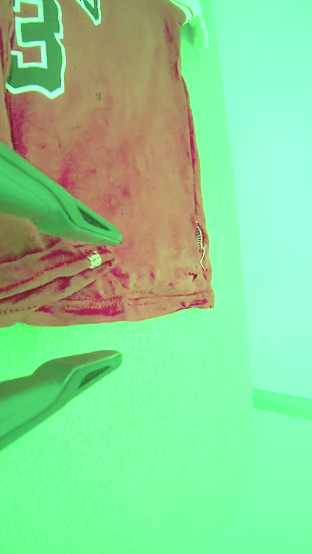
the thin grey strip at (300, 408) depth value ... 46.4 centimeters.
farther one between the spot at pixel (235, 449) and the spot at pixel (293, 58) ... The spot at pixel (293, 58).
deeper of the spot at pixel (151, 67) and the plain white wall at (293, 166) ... The plain white wall at (293, 166).
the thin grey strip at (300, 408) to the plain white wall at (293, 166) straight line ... 44.0 centimeters.
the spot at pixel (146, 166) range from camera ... 21.8 centimeters.
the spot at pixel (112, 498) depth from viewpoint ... 16.9 centimeters.
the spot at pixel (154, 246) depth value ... 21.4 centimeters.
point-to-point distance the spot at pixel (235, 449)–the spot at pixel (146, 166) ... 31.9 centimeters.
